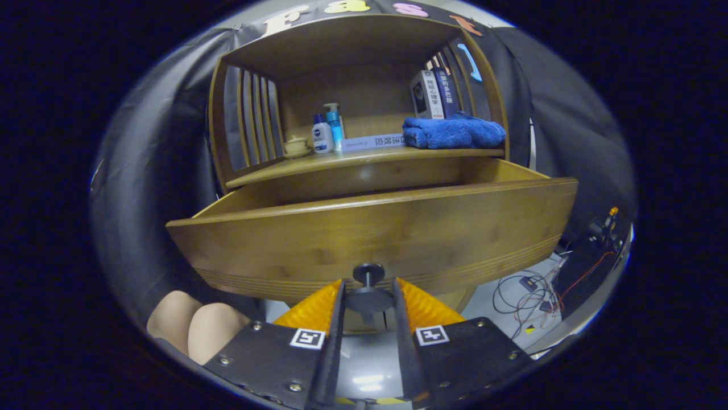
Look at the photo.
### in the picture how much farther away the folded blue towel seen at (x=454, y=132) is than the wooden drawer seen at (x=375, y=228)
Around 105 millimeters

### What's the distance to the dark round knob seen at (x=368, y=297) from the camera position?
Around 118 millimeters

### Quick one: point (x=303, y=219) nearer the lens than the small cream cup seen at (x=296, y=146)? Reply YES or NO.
YES

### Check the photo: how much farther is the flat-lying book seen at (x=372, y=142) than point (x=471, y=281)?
Around 259 millimeters

